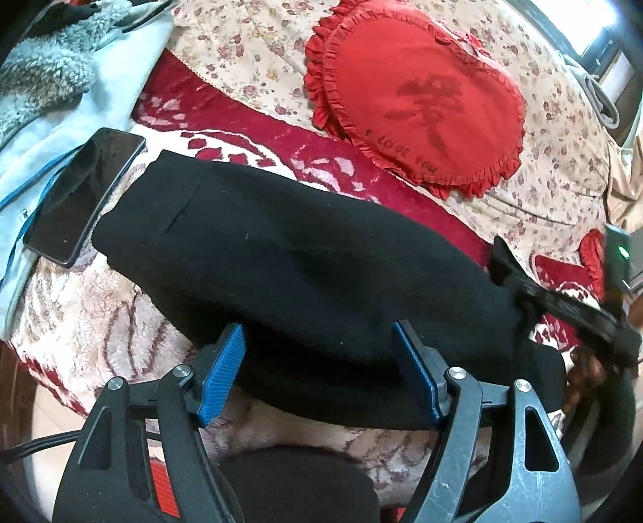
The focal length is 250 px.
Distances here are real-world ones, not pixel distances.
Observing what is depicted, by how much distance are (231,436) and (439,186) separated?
484 millimetres

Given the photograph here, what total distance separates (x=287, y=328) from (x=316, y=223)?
0.068 metres

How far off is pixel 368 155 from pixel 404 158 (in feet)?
0.196

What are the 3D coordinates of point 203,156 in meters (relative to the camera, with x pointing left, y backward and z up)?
(0.116, -0.214, 0.108)

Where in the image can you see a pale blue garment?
(60, 133)

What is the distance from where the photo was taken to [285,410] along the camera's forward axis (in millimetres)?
135

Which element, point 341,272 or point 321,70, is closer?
point 341,272

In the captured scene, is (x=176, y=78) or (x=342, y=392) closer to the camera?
(x=342, y=392)

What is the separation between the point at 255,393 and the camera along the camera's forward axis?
0.133m

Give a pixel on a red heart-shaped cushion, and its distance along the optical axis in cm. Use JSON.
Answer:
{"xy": [422, 117], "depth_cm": 30.0}

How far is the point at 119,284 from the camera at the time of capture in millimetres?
133

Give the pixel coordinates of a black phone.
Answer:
[82, 197]

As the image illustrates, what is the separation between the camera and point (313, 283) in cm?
14.5

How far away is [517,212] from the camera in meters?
0.446

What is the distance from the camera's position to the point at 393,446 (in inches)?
5.94

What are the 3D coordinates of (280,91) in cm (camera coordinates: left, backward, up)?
(7.1, -38.0, 32.3)

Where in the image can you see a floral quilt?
(257, 52)

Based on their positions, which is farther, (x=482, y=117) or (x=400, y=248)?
(x=482, y=117)

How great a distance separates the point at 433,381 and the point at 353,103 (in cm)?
37.3

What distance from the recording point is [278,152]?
0.820 feet

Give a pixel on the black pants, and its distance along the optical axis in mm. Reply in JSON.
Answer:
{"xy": [289, 258], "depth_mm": 147}

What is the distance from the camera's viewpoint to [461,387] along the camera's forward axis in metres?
0.064
